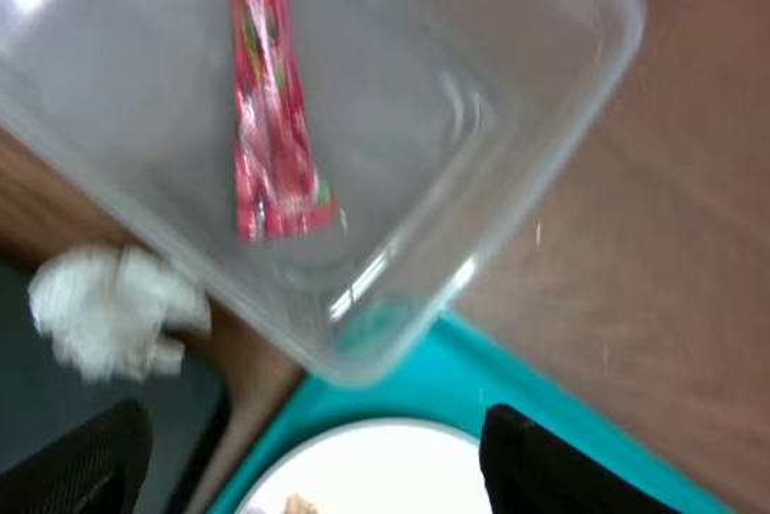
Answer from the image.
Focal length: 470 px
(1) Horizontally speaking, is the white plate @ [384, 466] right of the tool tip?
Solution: yes
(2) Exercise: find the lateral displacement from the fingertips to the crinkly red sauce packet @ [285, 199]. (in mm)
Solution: 16 mm left, roughly.
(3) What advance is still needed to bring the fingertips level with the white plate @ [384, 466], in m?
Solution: About 0.108 m, forward only.
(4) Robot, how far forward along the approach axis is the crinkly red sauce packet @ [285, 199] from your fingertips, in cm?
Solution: Around 15.5 cm to go.
